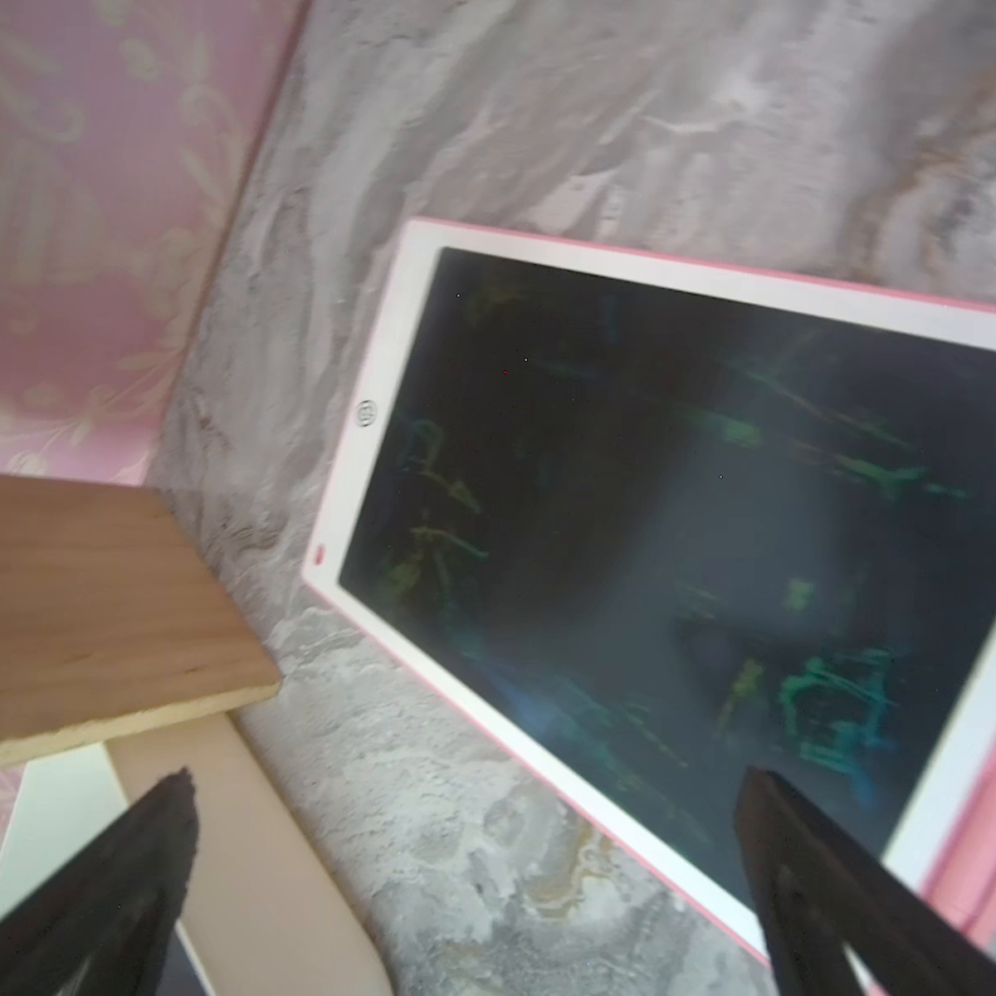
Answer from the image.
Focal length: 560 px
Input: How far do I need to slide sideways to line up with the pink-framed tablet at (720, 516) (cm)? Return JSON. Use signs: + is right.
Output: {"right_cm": 9}
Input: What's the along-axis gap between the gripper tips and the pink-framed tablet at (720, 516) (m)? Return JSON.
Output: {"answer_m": 0.10}
